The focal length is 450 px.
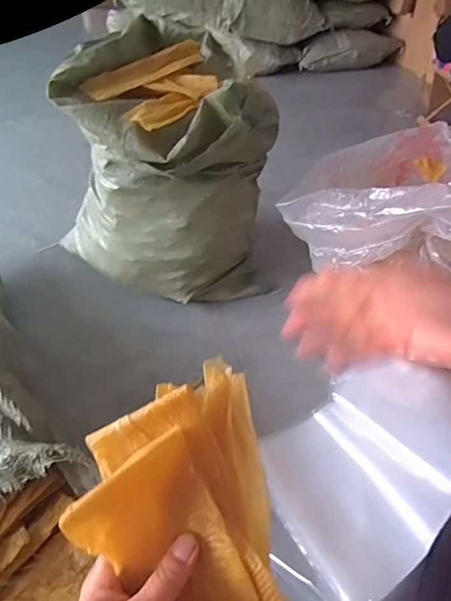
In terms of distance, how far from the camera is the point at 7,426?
62.3 centimetres

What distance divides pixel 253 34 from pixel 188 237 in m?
1.807

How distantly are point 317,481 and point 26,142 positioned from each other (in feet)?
5.604

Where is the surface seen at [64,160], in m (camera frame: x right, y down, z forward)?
(-0.603, -0.524, 1.684)

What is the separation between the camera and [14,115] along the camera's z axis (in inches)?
81.49

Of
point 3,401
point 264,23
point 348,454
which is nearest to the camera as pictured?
point 3,401

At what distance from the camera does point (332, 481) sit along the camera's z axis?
2.522 feet

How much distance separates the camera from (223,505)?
1.007 ft

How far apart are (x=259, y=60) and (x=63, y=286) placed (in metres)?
1.810

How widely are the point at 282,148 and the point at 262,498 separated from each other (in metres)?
1.490

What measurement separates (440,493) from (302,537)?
0.240 m

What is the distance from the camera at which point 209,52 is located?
96.3 centimetres

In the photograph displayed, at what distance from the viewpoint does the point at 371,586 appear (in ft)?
2.149

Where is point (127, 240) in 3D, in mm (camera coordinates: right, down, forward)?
(-219, -134, 1004)

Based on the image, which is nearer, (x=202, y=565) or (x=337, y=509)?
(x=202, y=565)

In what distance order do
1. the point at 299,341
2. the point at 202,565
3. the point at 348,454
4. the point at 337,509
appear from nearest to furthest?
the point at 202,565 → the point at 299,341 → the point at 337,509 → the point at 348,454

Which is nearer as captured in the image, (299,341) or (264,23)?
(299,341)

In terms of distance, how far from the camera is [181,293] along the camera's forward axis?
1080mm

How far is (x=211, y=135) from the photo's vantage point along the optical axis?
857 mm

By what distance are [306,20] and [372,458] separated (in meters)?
2.306

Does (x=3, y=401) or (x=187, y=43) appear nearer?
(x=3, y=401)

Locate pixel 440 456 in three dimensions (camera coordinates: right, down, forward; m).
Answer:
(0.371, 0.268, 0.778)

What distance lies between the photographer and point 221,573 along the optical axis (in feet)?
0.983
